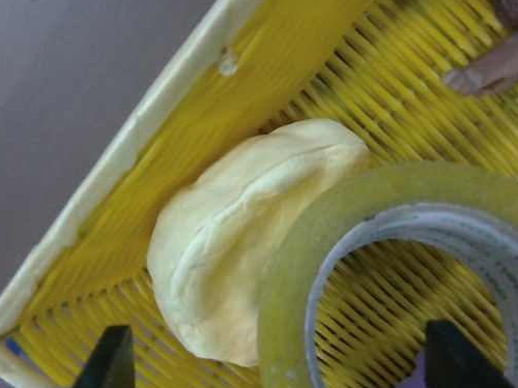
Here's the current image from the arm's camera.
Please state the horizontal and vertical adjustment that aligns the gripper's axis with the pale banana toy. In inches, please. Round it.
0 inches to the left / 1 inch up
